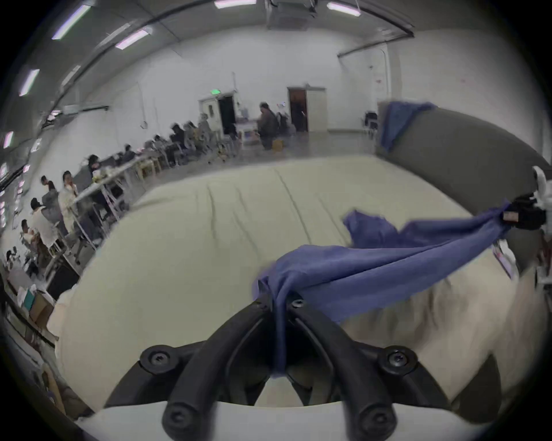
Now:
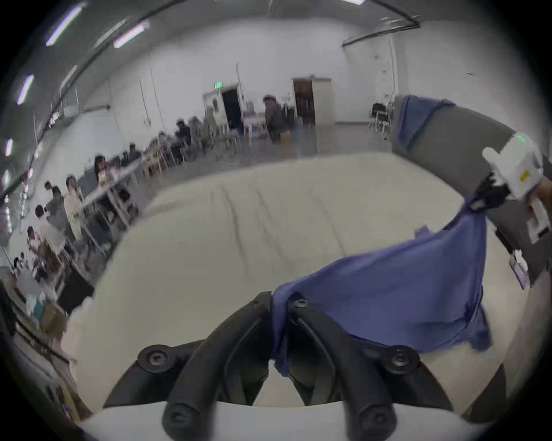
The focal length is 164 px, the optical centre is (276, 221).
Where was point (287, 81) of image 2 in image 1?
[282, 90]
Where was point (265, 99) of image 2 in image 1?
[260, 106]
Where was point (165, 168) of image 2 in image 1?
[158, 170]
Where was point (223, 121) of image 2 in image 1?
[217, 127]
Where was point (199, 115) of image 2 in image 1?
[194, 120]
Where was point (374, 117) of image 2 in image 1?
[366, 125]
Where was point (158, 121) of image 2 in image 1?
[154, 124]
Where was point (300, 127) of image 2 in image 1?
[293, 134]
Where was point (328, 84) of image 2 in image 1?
[322, 93]
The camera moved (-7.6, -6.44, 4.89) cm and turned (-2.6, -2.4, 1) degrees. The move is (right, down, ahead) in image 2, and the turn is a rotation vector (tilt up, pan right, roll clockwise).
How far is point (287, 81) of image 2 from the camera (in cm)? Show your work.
In image 1: (282, 90)
Lens distortion: too large to triangulate
Estimated depth ≈ 482.1 cm
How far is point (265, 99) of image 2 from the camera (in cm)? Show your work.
In image 1: (260, 106)
Lens distortion: too large to triangulate
Estimated depth ≈ 339.2 cm
